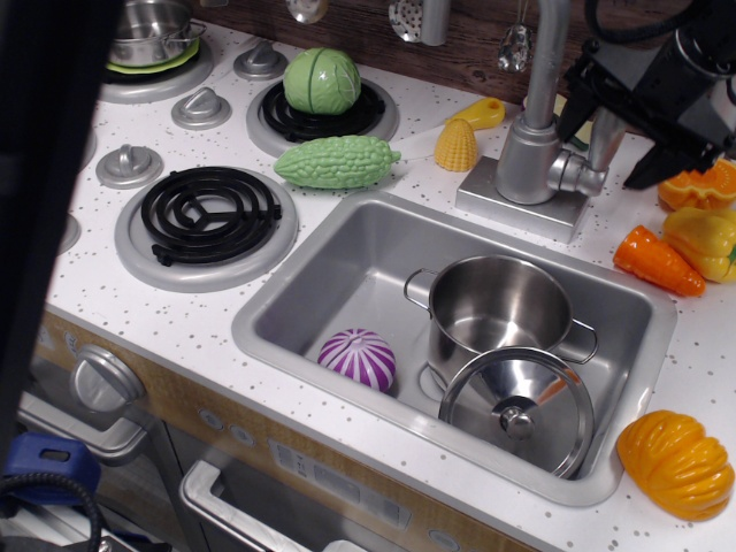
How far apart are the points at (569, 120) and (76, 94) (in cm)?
35.3
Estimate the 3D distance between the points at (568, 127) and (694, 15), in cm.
10.1
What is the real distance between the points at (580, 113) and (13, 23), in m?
0.36
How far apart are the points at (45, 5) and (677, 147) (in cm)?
37.3
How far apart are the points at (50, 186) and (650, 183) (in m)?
0.38
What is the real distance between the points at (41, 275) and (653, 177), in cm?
37.5
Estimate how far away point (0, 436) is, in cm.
16.5
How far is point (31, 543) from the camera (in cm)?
26.4
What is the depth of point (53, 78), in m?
0.12
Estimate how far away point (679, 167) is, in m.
0.41
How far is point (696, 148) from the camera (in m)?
0.40
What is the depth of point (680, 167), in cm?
40.8
